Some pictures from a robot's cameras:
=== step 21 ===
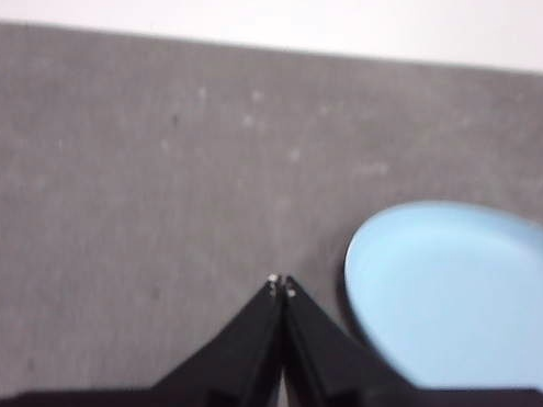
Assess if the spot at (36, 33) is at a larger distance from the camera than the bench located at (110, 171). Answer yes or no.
Yes
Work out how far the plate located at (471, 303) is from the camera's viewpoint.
Around 337 millimeters
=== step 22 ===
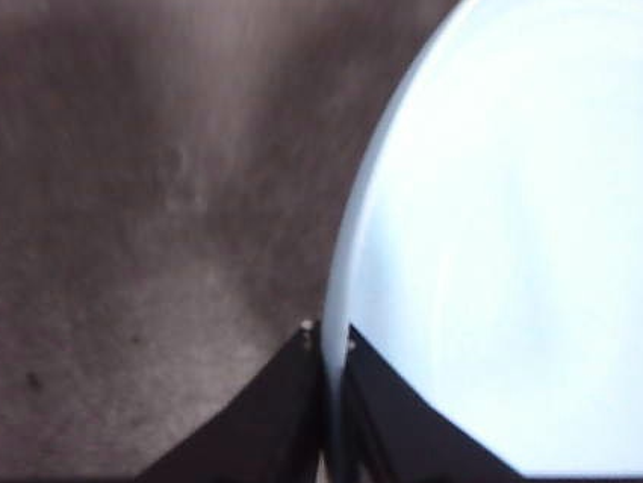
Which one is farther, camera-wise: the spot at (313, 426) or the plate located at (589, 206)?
The plate located at (589, 206)
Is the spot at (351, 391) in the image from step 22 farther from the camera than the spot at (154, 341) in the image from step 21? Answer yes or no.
No
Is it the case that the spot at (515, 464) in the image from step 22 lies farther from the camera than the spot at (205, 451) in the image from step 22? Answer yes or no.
Yes
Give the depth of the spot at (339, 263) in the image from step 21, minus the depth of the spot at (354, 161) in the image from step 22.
132 millimeters
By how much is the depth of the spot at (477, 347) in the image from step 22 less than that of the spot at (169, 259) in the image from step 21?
169 millimeters
